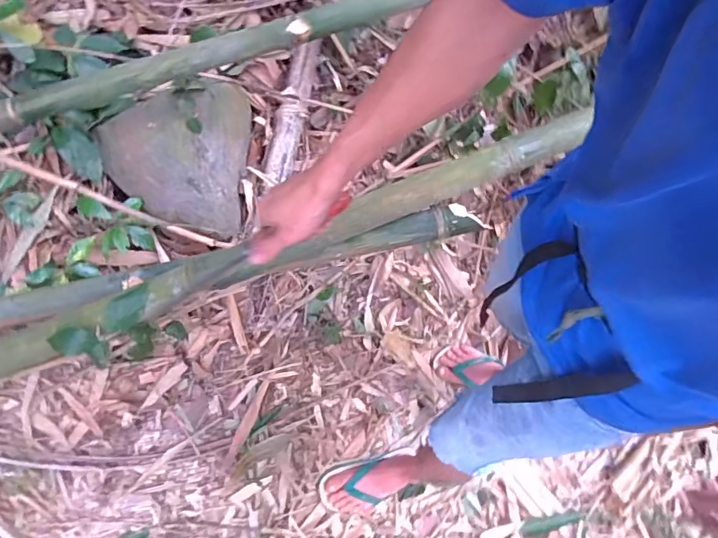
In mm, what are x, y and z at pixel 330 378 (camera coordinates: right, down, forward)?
(-69, 261, 1192)

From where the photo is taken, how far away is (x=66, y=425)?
1.038 m

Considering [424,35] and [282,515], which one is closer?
[424,35]

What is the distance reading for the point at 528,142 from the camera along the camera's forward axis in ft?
2.666

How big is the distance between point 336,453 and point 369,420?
112mm

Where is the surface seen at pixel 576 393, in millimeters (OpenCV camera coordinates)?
(233, 133, 537)

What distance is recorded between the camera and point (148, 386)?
1.085 m

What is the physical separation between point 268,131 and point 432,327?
2.094ft

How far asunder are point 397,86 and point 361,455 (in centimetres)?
97.7

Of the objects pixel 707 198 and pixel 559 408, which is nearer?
pixel 707 198

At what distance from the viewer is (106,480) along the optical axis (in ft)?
3.423

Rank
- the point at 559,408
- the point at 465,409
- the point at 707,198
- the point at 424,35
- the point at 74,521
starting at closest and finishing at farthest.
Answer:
the point at 707,198
the point at 424,35
the point at 559,408
the point at 465,409
the point at 74,521

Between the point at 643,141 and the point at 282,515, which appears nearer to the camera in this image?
the point at 643,141

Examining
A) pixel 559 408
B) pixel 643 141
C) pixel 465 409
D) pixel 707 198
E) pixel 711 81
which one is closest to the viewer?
pixel 711 81

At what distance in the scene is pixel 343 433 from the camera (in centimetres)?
119.6

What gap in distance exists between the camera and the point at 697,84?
0.873 feet

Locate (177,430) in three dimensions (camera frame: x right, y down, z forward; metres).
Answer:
(-0.397, 0.354, 1.085)

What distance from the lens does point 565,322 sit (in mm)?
497

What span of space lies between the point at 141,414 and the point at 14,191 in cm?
52.7

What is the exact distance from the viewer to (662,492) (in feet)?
4.185

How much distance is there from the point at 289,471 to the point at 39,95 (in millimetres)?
891

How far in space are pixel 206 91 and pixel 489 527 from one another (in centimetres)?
116.9

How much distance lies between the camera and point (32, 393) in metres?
1.036
